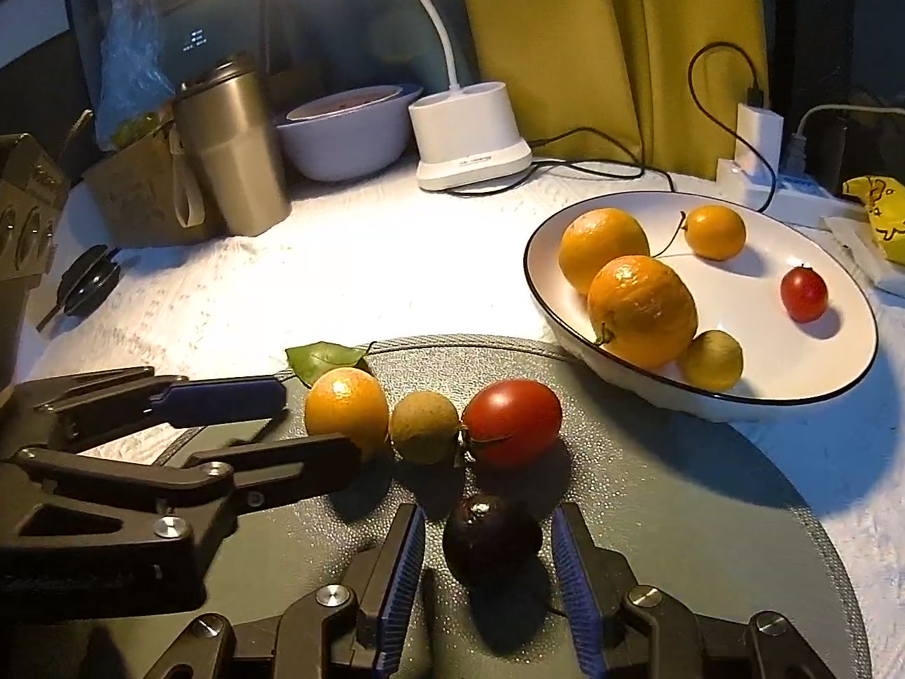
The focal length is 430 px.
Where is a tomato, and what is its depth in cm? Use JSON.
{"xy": [513, 419], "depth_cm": 13.1}
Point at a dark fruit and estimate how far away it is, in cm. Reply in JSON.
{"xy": [490, 536], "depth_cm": 11.0}
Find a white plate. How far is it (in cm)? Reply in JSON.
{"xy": [798, 365], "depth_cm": 15.6}
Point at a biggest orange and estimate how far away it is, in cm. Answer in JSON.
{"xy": [641, 308], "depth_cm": 13.8}
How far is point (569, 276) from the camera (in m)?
0.186
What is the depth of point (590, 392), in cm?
16.7
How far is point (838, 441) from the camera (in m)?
0.134
